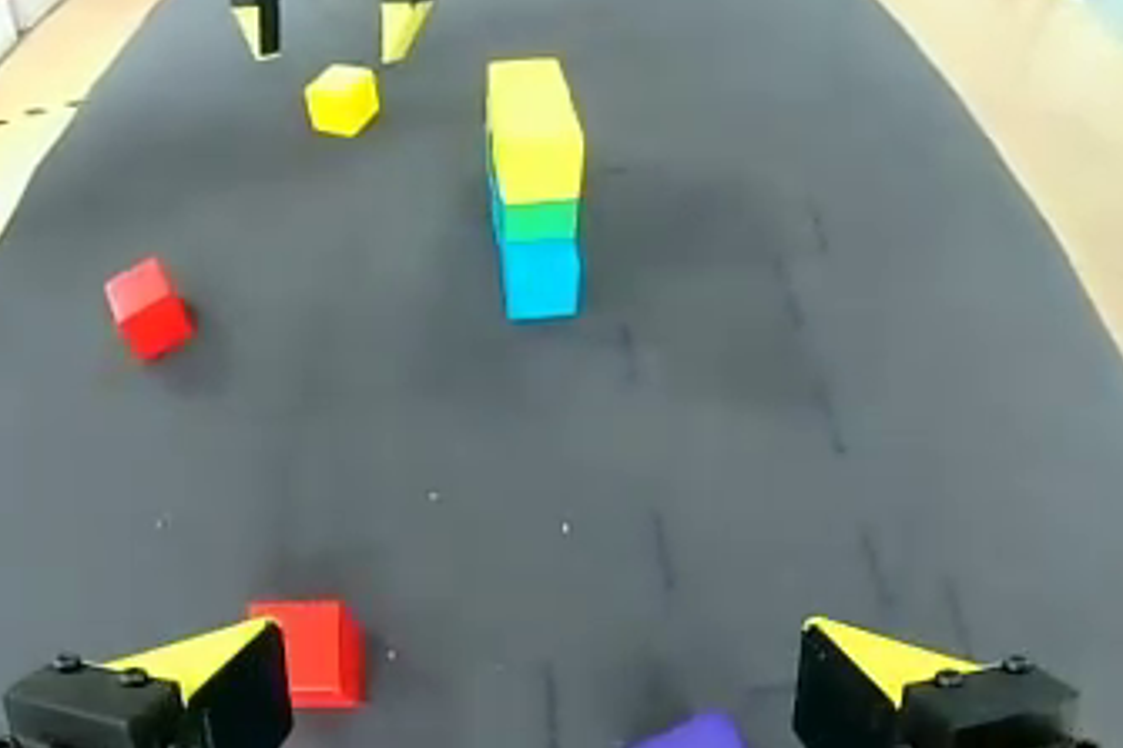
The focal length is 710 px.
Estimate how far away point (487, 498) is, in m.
0.263
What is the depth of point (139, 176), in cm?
37.0
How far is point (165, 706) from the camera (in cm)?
6.7
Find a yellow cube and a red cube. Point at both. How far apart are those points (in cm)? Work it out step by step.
Yellow cube: at (534, 135), depth ≈ 24.8 cm
Red cube: at (155, 320), depth ≈ 27.9 cm
Difference in the image plane ≈ 18.3 cm
Depth difference = 27.9 - 24.8 = 3.1 cm
Distance = √(difference in the image plane² + depth difference²) = √(18.3² + 3.1²) = 18.6 cm
